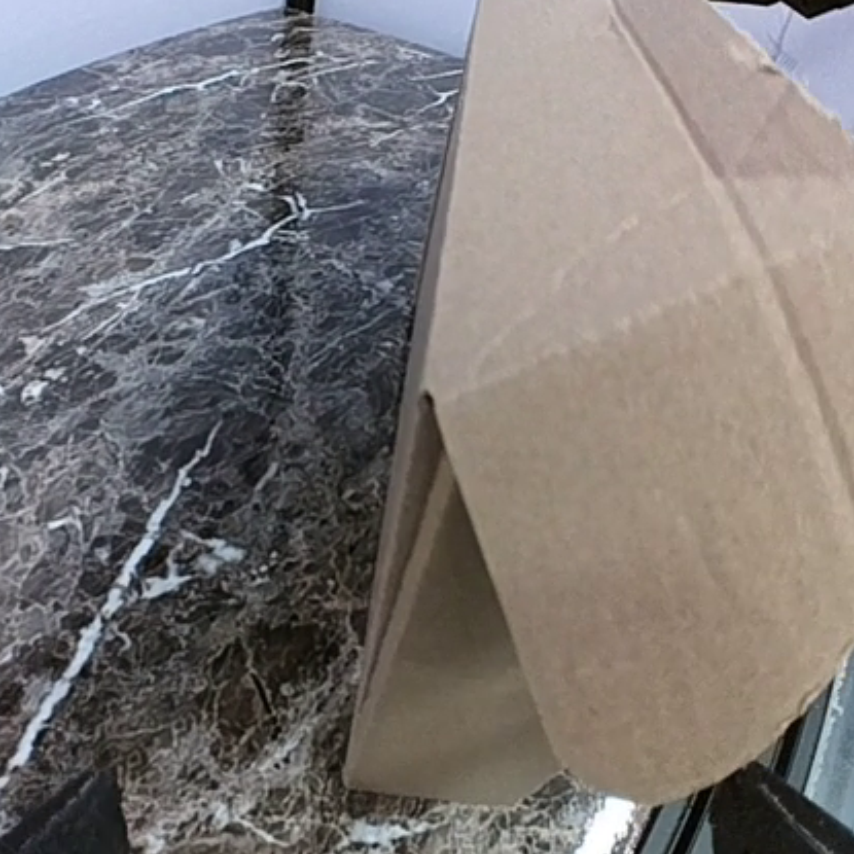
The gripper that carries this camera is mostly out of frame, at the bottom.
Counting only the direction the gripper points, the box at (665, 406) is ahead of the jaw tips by 0.7 centimeters.
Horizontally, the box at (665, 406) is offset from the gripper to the right.
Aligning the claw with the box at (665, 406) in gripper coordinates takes 2.5 centimeters to the right and 6.1 centimeters up.
